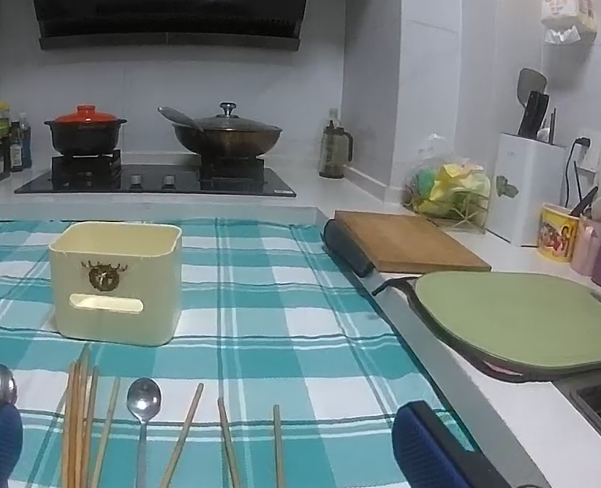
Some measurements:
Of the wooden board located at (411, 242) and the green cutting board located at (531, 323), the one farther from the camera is the wooden board.
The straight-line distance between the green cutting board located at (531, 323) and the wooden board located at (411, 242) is 31.2 centimetres.
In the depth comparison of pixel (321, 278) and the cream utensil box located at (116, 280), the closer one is the cream utensil box located at (116, 280).
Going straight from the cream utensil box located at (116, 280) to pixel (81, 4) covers 112.3 centimetres.
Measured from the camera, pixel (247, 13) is 130.1 centimetres away.
